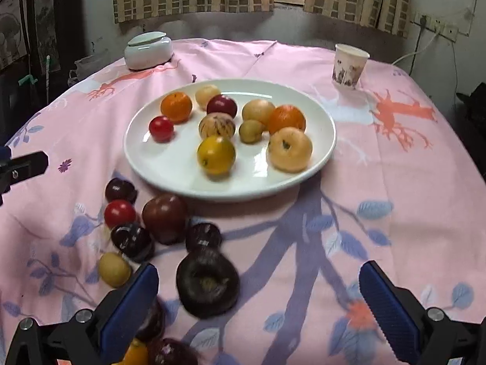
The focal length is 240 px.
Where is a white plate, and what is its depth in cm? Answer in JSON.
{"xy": [169, 174], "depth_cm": 24.4}
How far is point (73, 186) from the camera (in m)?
0.23
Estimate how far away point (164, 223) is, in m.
0.18
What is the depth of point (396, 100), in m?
0.40
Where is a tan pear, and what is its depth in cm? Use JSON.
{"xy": [289, 148], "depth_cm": 23.6}
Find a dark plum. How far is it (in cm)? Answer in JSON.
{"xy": [208, 285], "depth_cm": 15.2}
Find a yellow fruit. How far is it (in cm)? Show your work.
Pixel: (216, 154)
Edge pixels: (216, 135), (216, 178)
Span in pixels = 178 - 135 = 43 px
Actual span ≈ 4.2 cm
Depth = focal length * actual span / span in pixels = 240 * 4.2 / 43 = 23.4 cm
